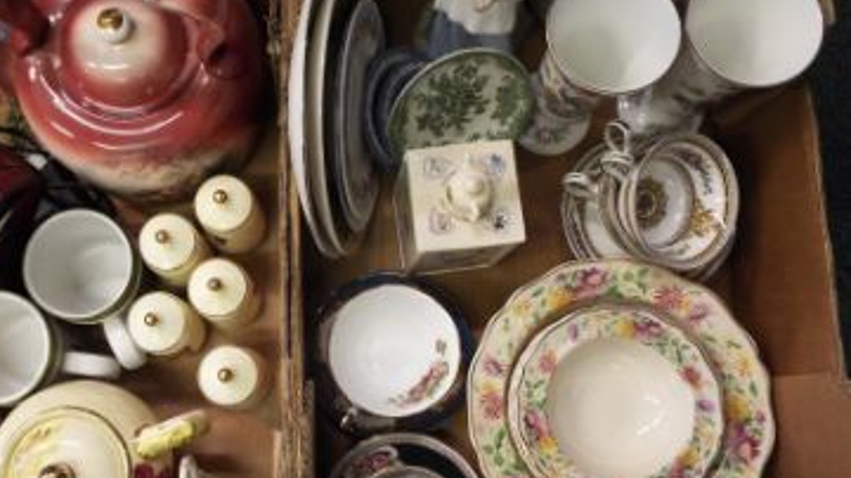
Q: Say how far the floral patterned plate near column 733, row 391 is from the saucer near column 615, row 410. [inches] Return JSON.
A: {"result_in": 3.4}
